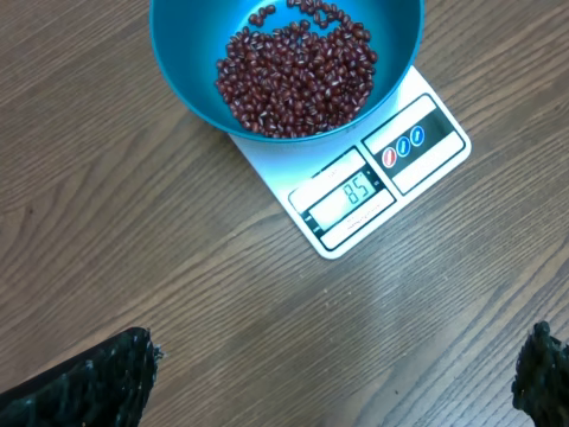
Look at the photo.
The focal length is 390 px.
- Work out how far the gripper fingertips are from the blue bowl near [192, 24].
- Estimated at 260 mm.
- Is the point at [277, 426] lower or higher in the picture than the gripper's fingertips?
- The point at [277, 426] is lower in the picture.
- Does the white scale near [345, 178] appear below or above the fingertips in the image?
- In the image, the white scale near [345, 178] is above the fingertips.
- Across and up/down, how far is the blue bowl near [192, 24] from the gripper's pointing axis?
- To line the gripper up with the blue bowl near [192, 24] in its own frame, it should move 105 mm to the left and 74 mm up.
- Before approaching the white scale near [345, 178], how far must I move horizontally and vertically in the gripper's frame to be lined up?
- Shift 2 mm to the right and 36 mm down.
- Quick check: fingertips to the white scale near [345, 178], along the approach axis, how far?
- 214 mm ahead.
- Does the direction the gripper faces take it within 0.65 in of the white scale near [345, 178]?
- No.
